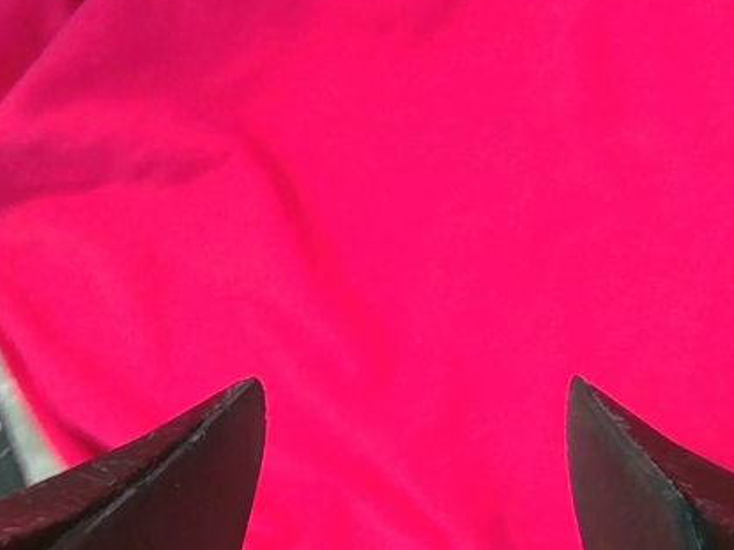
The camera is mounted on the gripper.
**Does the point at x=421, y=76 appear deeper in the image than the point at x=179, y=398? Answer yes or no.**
No.

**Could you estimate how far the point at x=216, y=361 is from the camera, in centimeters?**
32.3 cm.

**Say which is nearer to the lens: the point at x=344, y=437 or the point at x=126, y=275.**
The point at x=344, y=437.

